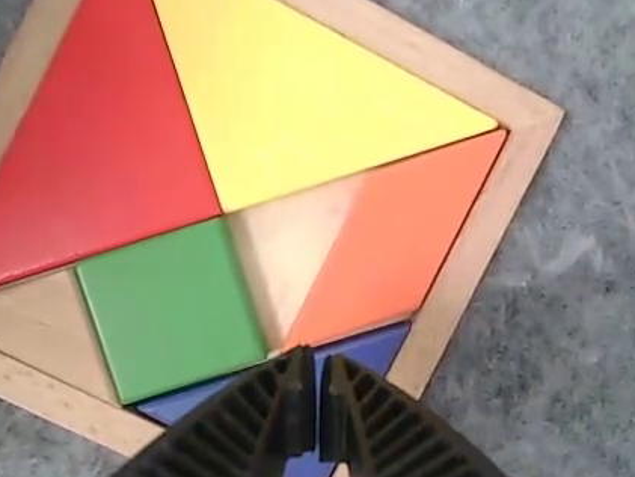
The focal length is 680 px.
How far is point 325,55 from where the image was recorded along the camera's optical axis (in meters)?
0.167

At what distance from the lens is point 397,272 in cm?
17.2

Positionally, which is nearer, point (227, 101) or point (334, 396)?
point (334, 396)

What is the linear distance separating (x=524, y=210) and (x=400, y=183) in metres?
0.034

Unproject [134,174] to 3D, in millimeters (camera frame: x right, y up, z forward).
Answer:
(-44, 16, 170)

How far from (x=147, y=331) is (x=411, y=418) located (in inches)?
3.29

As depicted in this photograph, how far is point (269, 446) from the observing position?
0.105 meters

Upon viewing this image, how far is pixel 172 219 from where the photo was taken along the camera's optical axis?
0.169m

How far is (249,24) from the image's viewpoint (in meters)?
0.166

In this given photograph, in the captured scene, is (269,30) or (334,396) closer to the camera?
(334,396)

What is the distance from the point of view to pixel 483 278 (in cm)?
17.7

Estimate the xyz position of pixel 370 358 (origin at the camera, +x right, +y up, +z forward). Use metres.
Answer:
(0.013, -0.031, 0.173)

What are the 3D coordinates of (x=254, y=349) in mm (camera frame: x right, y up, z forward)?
(-16, -28, 170)

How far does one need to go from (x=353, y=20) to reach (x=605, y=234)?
8.6 cm

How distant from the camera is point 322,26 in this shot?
0.548 ft

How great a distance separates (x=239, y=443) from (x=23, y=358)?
87 mm

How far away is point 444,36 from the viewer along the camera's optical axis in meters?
0.177

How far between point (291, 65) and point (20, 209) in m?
0.073

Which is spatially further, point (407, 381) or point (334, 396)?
point (407, 381)

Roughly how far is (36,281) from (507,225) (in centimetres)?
11.6

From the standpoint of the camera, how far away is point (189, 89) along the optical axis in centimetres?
16.8
